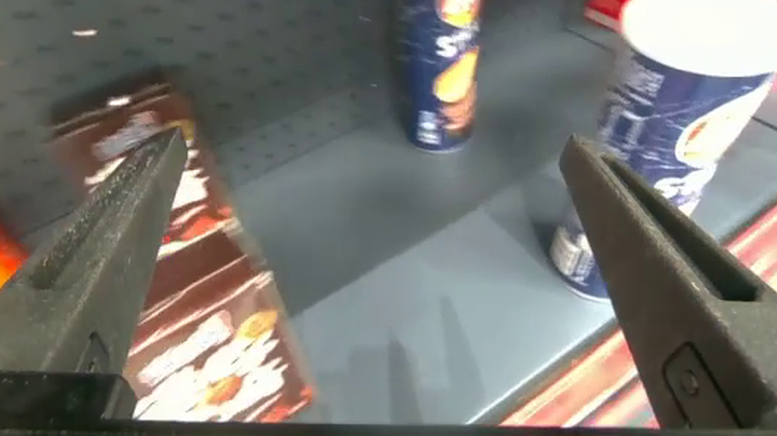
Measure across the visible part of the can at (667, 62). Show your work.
True size ≈ 7.2 cm
Edge pixels: (622, 31), (749, 118)
Apparent size = √((749 - 622)² + (118 - 31)²) = 154 px
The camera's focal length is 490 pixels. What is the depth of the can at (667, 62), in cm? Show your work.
Distance from the camera = focal length × true size / apparent size = 490 × 7.2 / 154 = 22.9 cm
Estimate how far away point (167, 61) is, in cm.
37.6
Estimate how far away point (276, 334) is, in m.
0.250
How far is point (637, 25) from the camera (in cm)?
23.9
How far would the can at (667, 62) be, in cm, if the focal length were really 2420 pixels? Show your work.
Distance from the camera = focal length × true size / apparent size = 2420 × 7.2 / 154 = 113.1 cm
